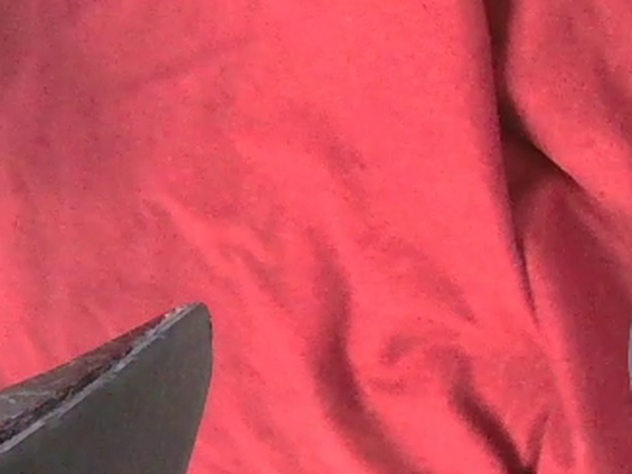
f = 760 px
Next, the distance between pixel column 2, row 282 and pixel column 376, row 295.
(A) 16.1 cm
(B) 22.9 cm
(C) 11.4 cm
(D) 8.0 cm
-> B
Pixel column 357, row 58 is how far from the camera?
(A) 81.3 cm
(B) 140.5 cm
(C) 27.2 cm
(D) 47.1 cm
-> C
am i right that pixel column 509, row 205 is further from camera than pixel column 261, row 338
(A) No
(B) Yes
-> A
Estimate depth: pixel column 2, row 282.
(A) 42.4 cm
(B) 61.4 cm
-> A
Identify the one closer to the camera: pixel column 355, row 60 or pixel column 602, row 118.
(A) pixel column 355, row 60
(B) pixel column 602, row 118
-> B
In the actual world, pixel column 261, row 338 is how far from pixel column 602, row 118?
(A) 9.0 cm
(B) 17.1 cm
-> B
how far away is pixel column 376, row 295 from the camera in this shot
(A) 51.6 cm
(B) 28.9 cm
-> B
Using depth, how far is pixel column 509, row 205 from pixel column 355, row 60?
(A) 4.2 cm
(B) 2.3 cm
(C) 7.7 cm
-> C
